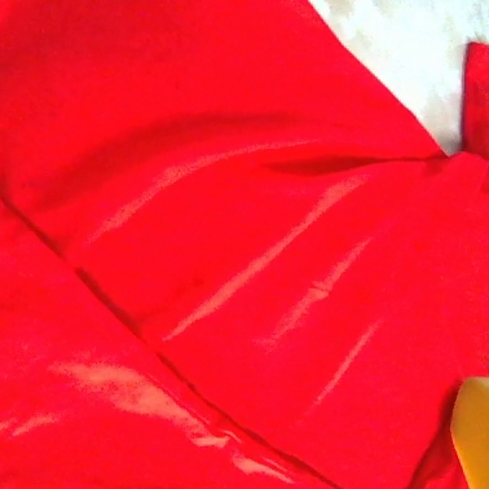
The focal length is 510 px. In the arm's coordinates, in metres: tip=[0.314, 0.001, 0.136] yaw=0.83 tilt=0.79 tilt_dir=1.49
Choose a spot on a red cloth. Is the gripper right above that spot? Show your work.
Red cloth: at (105, 188)
Going straight down, the gripper lands at: (2, 306)
Offset right in the image ≈ 0.042 m
Offset up in the image ≈ 0.045 m
Image right, in the arm's axes = (cos(yaw), sin(yaw)) = (cos(0.83), sin(0.83)) = (0.675, 0.738)
Image up, in the arm's axes = (-sin(yaw), cos(yaw)) = (-0.738, 0.675)
Move = offset right × image right + offset up × image up = 0.042 × (0.675, 0.738) + 0.045 × (-0.738, 0.675) = (-0.005, 0.061) m
New position = tip + move = (0.314, 0.001) + (-0.005, 0.061) = (0.309, 0.062) m
Distance to move = √((-0.005)² + 0.061²) = 0.061 m
Lined up (within 0.02 m)? 0.061 ≥ 0.02, so no
